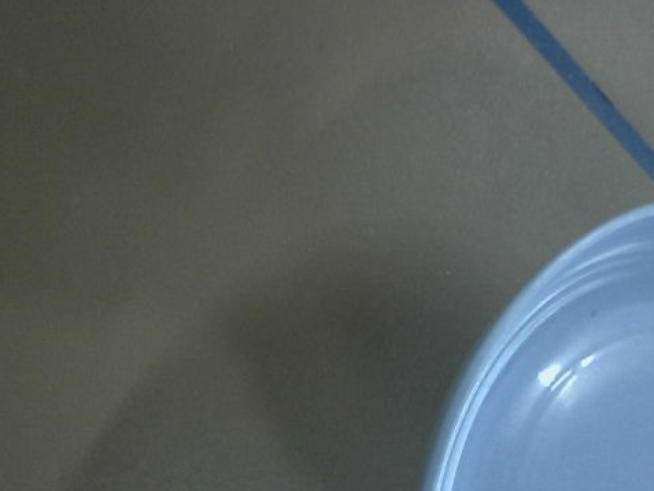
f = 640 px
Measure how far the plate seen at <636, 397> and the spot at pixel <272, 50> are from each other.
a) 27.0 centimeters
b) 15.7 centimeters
b
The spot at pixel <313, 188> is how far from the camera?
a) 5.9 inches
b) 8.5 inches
b
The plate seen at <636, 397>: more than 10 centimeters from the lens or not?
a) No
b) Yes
b
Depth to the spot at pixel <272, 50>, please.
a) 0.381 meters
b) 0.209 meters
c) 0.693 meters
b
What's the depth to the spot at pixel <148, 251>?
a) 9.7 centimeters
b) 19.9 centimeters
b
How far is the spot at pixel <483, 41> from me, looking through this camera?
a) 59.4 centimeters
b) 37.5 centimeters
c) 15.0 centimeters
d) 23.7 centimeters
d
